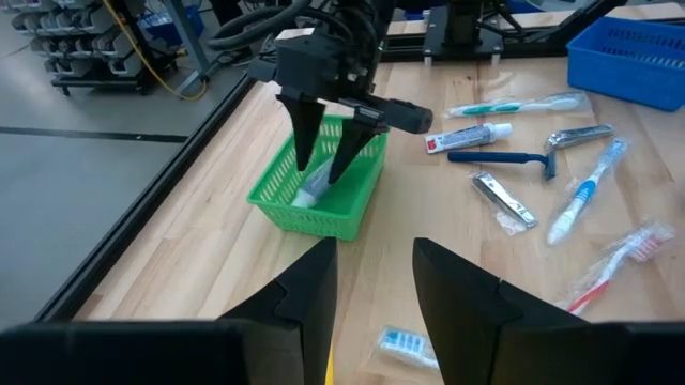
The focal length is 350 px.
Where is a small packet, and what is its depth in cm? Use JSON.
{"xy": [405, 344], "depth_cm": 26.4}
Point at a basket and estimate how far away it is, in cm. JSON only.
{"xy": [320, 198], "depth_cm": 39.9}
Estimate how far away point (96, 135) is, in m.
2.402
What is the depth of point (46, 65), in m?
2.831
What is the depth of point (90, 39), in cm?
252.7
